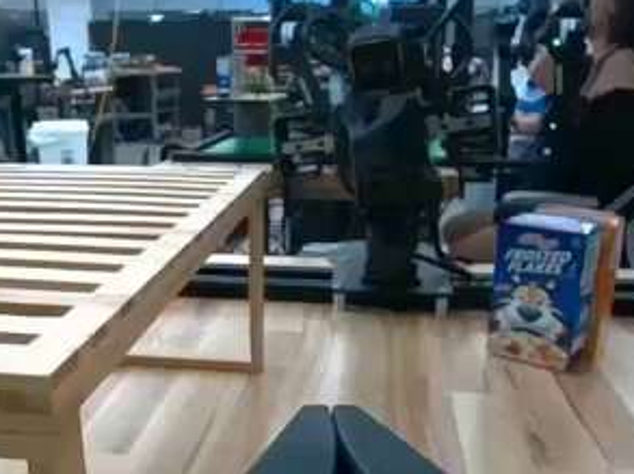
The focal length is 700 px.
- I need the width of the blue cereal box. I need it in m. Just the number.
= 0.080
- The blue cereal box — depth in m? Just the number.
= 0.574
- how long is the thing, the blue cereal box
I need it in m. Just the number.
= 0.130
